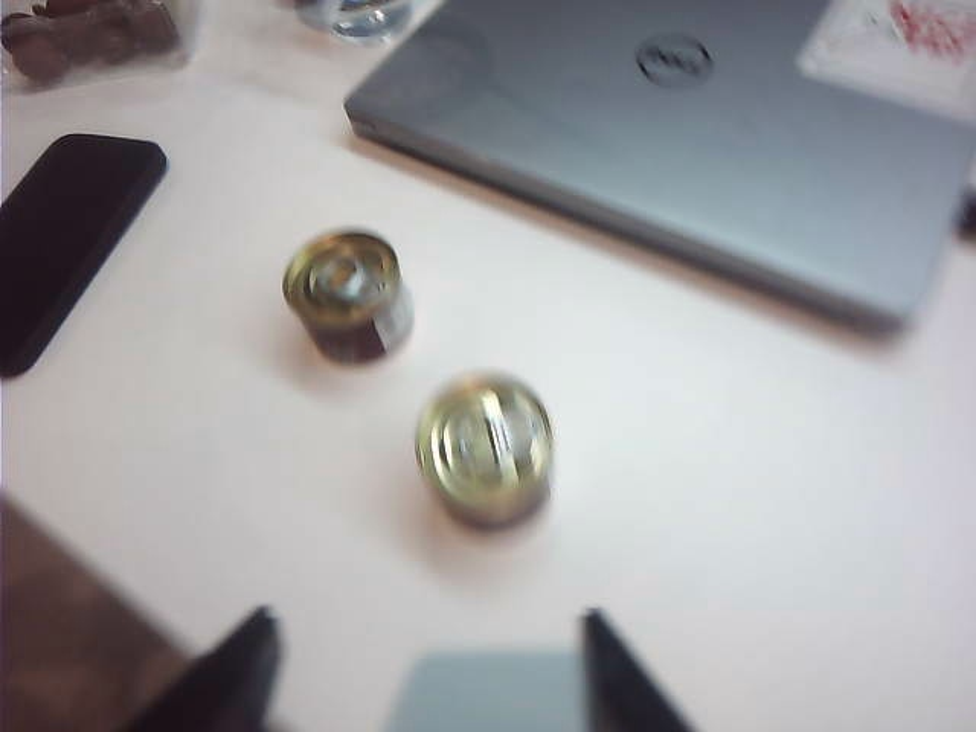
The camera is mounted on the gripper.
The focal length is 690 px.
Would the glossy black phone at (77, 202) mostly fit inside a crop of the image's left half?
Yes

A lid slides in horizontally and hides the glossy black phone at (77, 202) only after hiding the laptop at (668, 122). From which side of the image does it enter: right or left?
Right

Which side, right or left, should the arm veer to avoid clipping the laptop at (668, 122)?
Left

